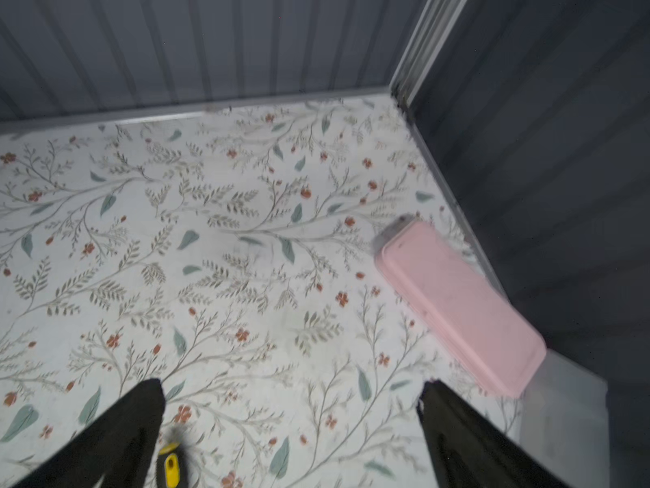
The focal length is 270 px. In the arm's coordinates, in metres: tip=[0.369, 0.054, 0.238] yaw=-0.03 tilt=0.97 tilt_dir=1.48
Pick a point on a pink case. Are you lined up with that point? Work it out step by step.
Pink case: pixel (488, 336)
Where the gripper would land if lowered straight down: (274, 399)
Error right in the picture ≈ 0.245 m
Error up in the picture ≈ 0.062 m
Picture right, in the arm's axes = (cos(yaw), sin(yaw)) = (cos(-0.03), sin(-0.03)) = (1.000, -0.030)
Picture up, in the arm's axes = (-sin(yaw), cos(yaw)) = (0.030, 1.000)
Move = error right × picture right + error up × picture up = 0.245 × (1.000, -0.030) + 0.062 × (0.030, 1.000) = (0.247, 0.055) m
New position = tip + move = (0.369, 0.054) + (0.247, 0.055) = (0.616, 0.109) m
Distance to move = √(0.247² + 0.055²) = 0.253 m
Lined up (within 0.02 m)? 0.253 ≥ 0.02, so no
